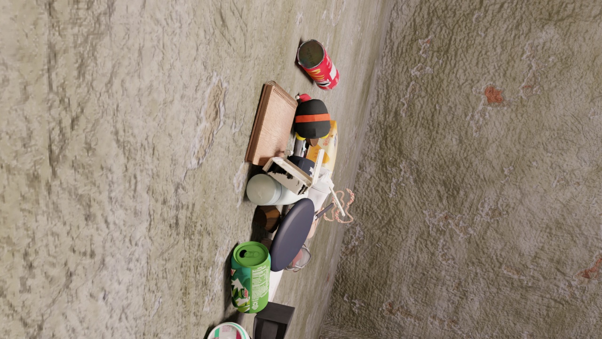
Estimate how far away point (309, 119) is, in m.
1.069
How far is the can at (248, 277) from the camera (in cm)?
92.8
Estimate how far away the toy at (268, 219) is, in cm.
102.1
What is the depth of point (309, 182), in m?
0.863
